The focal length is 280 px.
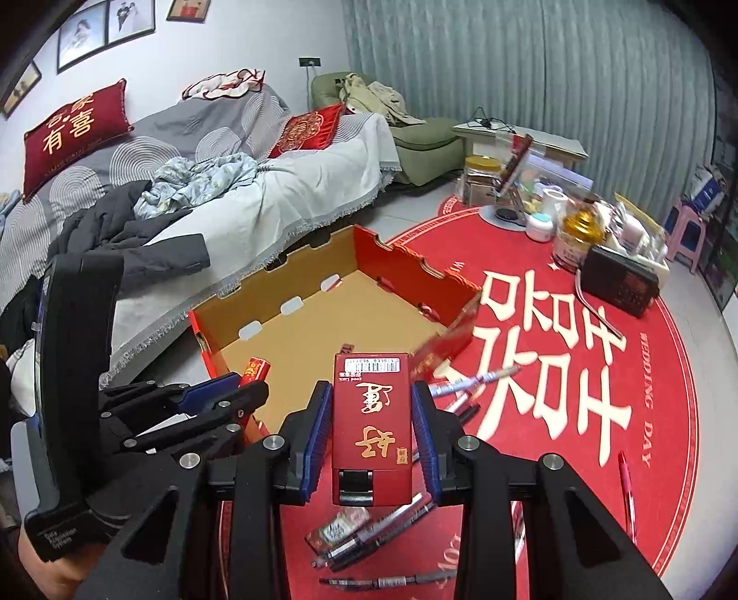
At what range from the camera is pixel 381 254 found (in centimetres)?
43.0

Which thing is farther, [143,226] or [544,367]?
[143,226]

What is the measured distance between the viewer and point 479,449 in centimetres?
7.5

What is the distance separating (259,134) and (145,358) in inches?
52.49

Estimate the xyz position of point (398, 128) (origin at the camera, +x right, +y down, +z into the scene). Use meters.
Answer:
(0.169, -1.201, 1.535)

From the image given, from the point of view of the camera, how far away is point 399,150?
4.921 ft

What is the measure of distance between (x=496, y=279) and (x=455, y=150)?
1977 mm

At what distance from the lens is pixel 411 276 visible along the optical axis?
15.76 inches

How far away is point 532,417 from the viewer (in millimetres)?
281

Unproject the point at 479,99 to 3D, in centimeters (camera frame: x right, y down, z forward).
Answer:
(88.9, -179.4, 173.6)

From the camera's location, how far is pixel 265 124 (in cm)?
133.1

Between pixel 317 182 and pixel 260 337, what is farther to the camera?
pixel 317 182

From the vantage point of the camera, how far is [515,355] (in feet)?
1.137

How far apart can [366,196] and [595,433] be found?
1411 mm

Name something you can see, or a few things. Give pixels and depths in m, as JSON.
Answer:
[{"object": "red rug", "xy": [576, 461], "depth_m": 0.229}, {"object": "wider red pack", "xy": [371, 422], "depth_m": 0.113}]

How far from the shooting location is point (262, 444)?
77mm

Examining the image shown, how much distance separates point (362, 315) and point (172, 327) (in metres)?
0.732

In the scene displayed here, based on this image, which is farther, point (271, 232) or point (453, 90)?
point (453, 90)
